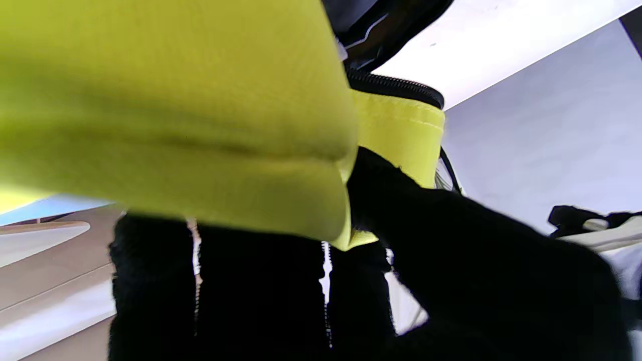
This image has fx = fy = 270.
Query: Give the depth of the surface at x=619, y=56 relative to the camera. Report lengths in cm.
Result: 68.5 centimetres
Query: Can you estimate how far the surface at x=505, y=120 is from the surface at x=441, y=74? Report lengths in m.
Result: 0.585 metres
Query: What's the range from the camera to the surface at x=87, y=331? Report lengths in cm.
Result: 43.2 centimetres
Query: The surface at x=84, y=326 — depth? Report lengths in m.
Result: 0.429 metres
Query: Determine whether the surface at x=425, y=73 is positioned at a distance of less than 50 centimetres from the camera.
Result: yes
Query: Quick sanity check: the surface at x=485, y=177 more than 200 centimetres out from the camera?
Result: no
